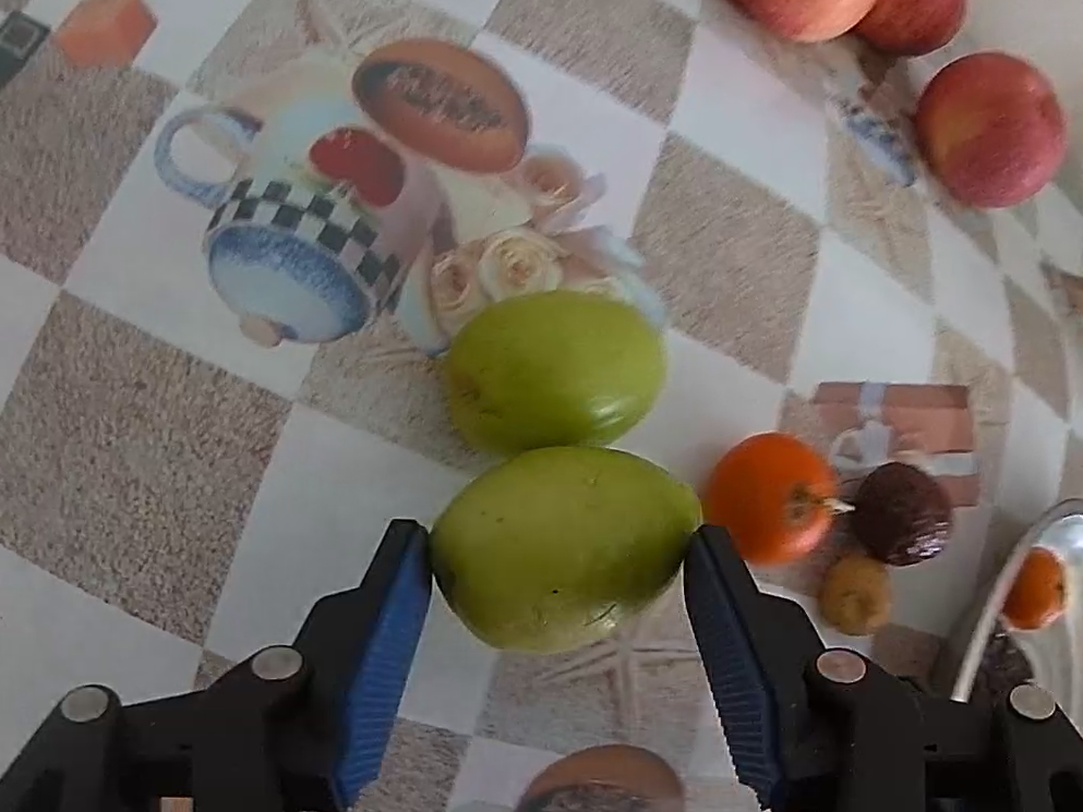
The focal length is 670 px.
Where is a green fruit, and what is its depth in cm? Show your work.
Location: (560, 544)
Edges: (502, 463), (626, 617)
Apparent span = √((626 - 502)² + (617 - 463)²) = 198 px
Actual span ≈ 3.4 cm
Distance from the camera = focal length × actual span / apparent span = 670 × 3.4 / 198 = 11.5 cm
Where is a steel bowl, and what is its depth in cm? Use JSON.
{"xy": [1081, 657], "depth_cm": 24.6}
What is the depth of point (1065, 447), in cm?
26.0
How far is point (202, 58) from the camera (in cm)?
14.8
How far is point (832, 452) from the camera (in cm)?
20.1
